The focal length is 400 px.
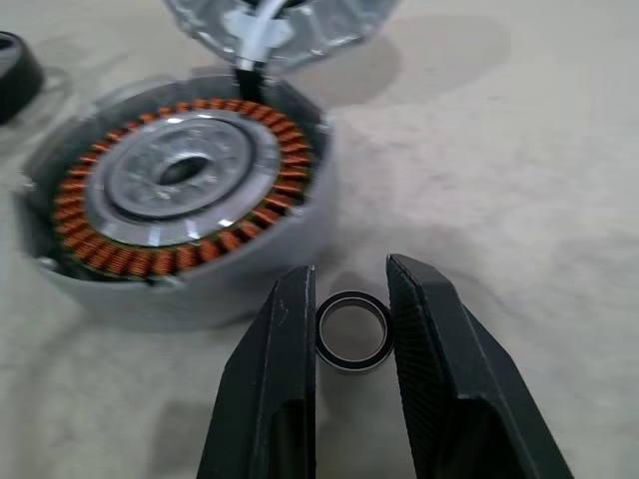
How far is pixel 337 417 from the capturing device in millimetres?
88

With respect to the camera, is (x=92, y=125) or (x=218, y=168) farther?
(x=92, y=125)

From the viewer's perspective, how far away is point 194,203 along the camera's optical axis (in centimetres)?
10.7

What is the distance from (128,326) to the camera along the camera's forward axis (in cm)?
10.8

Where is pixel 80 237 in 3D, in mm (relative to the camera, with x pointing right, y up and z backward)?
(-64, 1, -106)

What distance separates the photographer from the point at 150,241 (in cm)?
10.1

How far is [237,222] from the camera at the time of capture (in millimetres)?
102

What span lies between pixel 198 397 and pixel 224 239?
0.040 m

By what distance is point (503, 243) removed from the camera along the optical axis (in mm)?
116

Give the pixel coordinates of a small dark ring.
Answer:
(354, 330)

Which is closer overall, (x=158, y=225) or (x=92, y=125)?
(x=158, y=225)

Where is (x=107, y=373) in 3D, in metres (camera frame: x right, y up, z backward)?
(-0.055, -0.036, -0.104)

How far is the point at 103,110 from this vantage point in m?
0.138

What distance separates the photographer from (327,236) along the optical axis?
0.122 m

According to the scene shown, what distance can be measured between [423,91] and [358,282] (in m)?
0.094

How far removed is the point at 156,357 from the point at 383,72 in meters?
0.145

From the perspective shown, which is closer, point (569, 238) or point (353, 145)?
point (569, 238)

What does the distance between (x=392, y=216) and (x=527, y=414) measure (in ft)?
0.254
